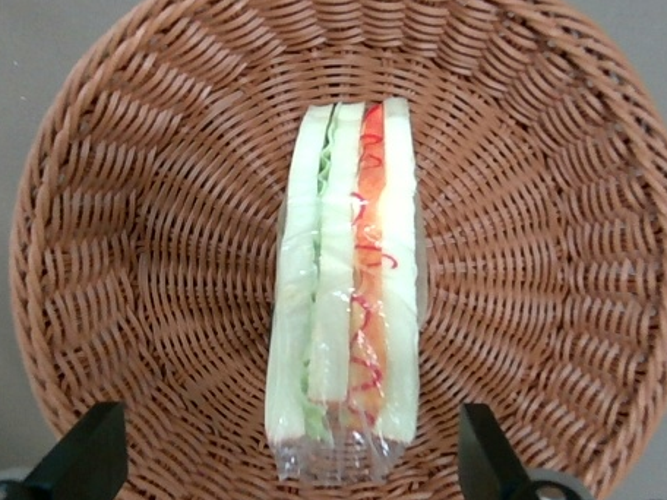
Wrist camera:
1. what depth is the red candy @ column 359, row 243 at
I can't answer that: there isn't a red candy in the photo.
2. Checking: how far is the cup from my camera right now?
I can't spot any cup.
3. From the camera's point of view, how much farther is the point at column 163, row 94 than the point at column 291, row 474?
0.075 m.
4. The sandwich is how far from the camera?
0.190 m.
5. Give a pixel on the basket, and its distance along the optical axis in m.
column 130, row 163, 0.266 m
